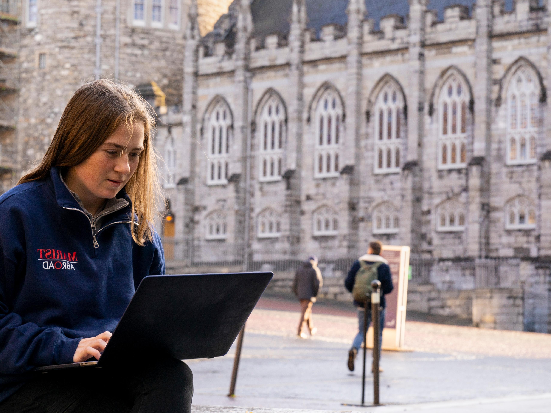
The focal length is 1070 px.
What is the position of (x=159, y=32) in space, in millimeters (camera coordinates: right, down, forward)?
(-5012, -7485, 45913)

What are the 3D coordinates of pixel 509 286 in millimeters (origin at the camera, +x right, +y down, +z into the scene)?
(7308, 2518, 33890)

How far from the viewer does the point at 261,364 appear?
15575 millimetres

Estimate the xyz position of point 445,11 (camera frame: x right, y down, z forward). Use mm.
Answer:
(6162, -7097, 39187)

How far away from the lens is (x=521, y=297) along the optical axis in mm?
31998

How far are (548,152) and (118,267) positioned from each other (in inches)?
1326

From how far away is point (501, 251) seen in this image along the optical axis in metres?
36.4

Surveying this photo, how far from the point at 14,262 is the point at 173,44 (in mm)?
43719

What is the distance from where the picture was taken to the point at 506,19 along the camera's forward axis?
123 ft

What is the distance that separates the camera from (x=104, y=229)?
143 inches

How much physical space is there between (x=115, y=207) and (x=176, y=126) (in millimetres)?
41489

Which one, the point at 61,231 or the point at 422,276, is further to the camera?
the point at 422,276

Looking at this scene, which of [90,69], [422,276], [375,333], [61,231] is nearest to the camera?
[61,231]

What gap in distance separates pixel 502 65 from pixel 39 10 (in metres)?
20.0

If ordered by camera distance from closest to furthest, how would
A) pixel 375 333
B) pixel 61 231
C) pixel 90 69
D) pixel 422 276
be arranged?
pixel 61 231 < pixel 375 333 < pixel 422 276 < pixel 90 69

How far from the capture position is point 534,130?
3672cm

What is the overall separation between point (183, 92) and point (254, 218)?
726 centimetres

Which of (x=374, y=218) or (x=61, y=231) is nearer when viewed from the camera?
(x=61, y=231)

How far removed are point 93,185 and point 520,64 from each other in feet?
116

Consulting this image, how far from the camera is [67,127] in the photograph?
137 inches

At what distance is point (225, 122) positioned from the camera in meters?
43.9

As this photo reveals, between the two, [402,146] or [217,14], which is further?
[217,14]

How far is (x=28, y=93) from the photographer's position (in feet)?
150
